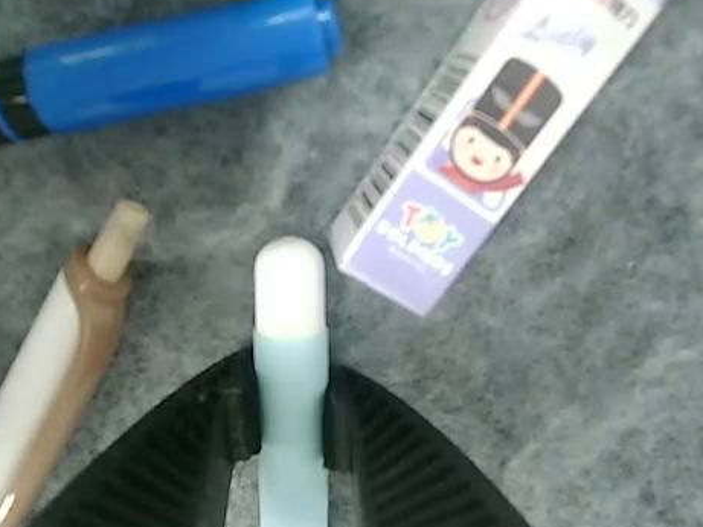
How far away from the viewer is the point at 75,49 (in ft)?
0.304

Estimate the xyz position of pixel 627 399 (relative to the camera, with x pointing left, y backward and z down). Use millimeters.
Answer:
(-48, -122, 24)

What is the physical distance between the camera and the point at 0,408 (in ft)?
0.350

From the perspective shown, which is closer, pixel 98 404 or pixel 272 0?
pixel 272 0

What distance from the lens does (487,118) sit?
0.316ft

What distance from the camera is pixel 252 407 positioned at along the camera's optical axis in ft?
0.374

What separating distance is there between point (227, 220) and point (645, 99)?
2.64 inches

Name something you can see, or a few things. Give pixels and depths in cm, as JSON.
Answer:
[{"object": "pale-blue pen", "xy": [290, 293], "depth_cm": 11.0}, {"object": "purple box", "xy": [508, 104], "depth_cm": 9.6}]

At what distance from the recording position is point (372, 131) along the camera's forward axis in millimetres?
106

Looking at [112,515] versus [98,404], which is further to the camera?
[98,404]

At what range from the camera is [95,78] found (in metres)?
0.093

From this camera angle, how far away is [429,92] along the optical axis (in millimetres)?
103

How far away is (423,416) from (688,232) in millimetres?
53

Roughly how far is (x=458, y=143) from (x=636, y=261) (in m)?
0.040

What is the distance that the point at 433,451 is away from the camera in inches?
4.11

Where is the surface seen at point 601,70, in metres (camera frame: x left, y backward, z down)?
(-0.034, -0.096, -0.026)

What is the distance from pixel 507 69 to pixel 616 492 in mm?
81
